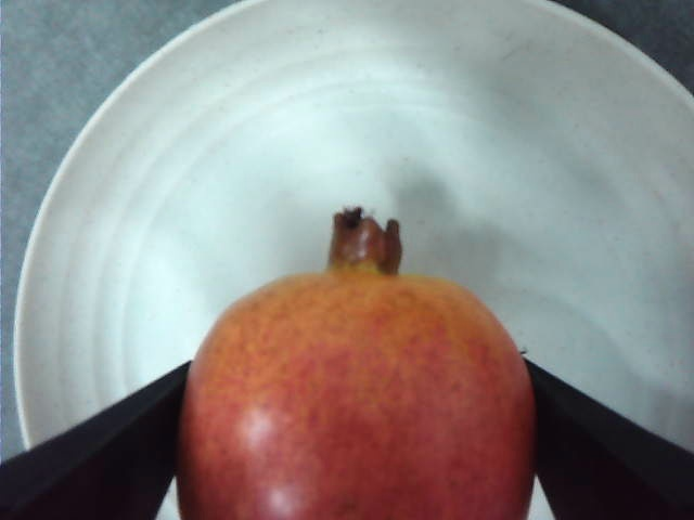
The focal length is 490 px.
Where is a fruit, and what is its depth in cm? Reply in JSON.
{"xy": [358, 390], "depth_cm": 8.0}
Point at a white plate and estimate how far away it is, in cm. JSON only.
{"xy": [524, 141], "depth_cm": 13.8}
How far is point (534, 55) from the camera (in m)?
0.133
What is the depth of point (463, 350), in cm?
8.9
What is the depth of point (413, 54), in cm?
14.2
